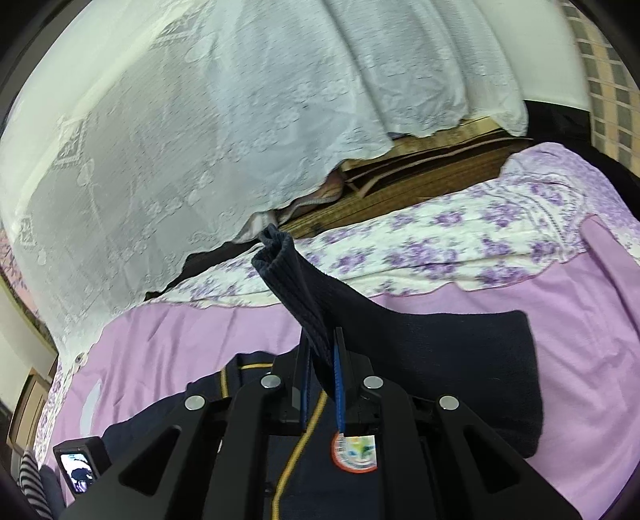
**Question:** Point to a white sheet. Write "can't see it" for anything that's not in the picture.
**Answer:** (440, 244)

